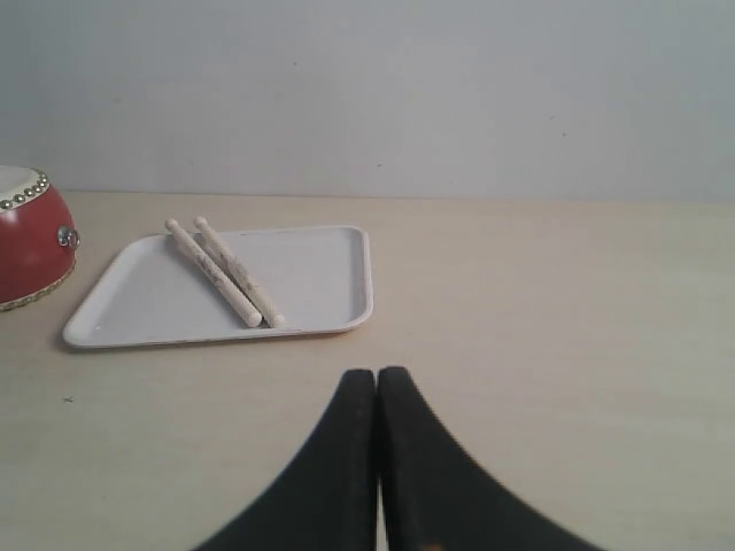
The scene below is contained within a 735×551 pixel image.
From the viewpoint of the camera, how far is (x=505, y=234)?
2.059 feet

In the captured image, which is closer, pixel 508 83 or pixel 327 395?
pixel 327 395

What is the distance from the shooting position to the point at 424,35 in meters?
0.605

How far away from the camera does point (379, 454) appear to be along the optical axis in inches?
3.82

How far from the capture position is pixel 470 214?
67.8 cm

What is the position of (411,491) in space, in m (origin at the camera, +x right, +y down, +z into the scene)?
(0.006, 0.030, 0.073)

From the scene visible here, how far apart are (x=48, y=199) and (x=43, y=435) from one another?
0.755 feet

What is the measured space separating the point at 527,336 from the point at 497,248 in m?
0.154

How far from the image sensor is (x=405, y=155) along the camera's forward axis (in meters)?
0.680

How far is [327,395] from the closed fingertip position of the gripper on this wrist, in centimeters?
30.1

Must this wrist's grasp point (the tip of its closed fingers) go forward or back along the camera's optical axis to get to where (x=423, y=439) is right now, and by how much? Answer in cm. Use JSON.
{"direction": "back", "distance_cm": 3.4}

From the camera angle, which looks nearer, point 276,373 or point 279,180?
point 276,373

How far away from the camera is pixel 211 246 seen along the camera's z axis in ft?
2.002

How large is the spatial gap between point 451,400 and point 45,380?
1.018 ft

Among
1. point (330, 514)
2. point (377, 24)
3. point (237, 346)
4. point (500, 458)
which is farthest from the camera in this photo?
point (377, 24)

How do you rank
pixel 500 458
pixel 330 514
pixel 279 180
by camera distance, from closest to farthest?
pixel 330 514
pixel 500 458
pixel 279 180

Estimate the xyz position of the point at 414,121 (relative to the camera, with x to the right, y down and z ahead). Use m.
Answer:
(0.056, -0.153, 0.656)

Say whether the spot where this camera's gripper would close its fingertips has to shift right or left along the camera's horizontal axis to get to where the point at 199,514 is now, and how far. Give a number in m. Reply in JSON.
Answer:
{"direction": "left", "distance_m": 0.097}

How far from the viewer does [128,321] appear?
1.644 feet

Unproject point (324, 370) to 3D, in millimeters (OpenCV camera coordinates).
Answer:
(-32, 90, 436)

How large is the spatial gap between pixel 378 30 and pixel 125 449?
470 mm

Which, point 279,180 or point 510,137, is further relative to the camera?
point 279,180

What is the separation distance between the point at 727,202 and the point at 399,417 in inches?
26.85

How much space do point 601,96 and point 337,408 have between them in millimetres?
599

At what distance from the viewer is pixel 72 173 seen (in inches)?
30.92

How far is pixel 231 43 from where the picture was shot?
650 mm

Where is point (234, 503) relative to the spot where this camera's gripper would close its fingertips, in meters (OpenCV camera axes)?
(-0.078, 0.114, 0.216)
